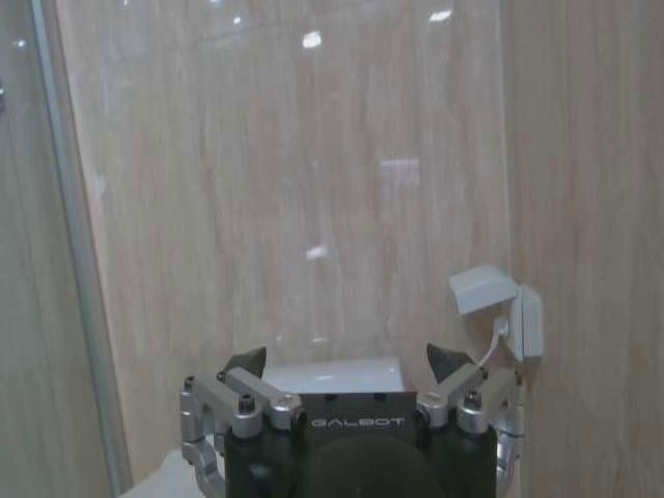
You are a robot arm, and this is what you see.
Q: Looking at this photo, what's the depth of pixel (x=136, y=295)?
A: I'd say 88.2 centimetres.
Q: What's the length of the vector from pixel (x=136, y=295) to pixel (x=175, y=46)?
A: About 48.3 centimetres, straight-line.
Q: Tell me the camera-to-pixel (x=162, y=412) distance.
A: I'd say 90.2 centimetres.
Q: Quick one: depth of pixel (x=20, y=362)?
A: Roughly 75.3 centimetres.
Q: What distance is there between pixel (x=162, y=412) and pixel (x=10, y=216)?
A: It's about 48.8 centimetres.
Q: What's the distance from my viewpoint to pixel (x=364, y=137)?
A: Estimated at 76.5 centimetres.
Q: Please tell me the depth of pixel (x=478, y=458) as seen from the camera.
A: I'd estimate 13.6 centimetres.
